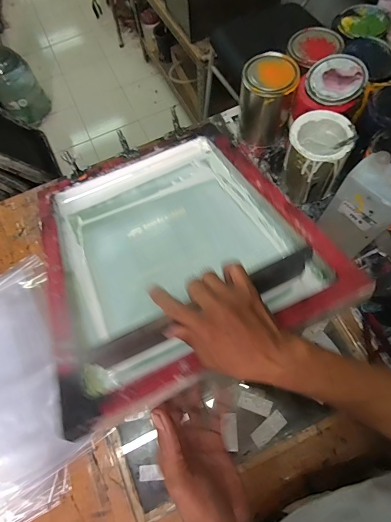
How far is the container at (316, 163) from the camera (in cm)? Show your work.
Edge pixels: (340, 114), (293, 203)
Real size ~ 19.9 cm
Size in pixels = sqrt((340 - 293)**2 + (203 - 114)**2) = 101 px
Focal length ~ 310 px
Depth = focal length * real size / size in pixels = 310 * 19.9 / 101 = 61.1 cm
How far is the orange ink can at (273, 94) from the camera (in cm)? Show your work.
Edge pixels: (278, 52), (249, 145)
Real size ~ 20.8 cm
Size in pixels = sqrt((278 - 249)**2 + (145 - 52)**2) = 97 px
Depth = focal length * real size / size in pixels = 310 * 20.8 / 97 = 66.5 cm
